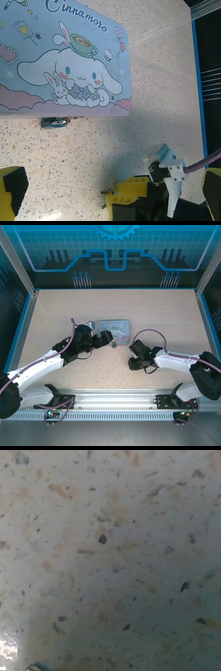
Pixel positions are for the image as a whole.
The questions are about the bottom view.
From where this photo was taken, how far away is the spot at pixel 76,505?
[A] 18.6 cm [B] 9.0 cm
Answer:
[B] 9.0 cm
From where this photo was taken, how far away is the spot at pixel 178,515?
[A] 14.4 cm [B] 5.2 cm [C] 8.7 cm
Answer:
[C] 8.7 cm
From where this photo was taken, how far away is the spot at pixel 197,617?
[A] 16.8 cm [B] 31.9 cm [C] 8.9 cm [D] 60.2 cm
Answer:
[C] 8.9 cm
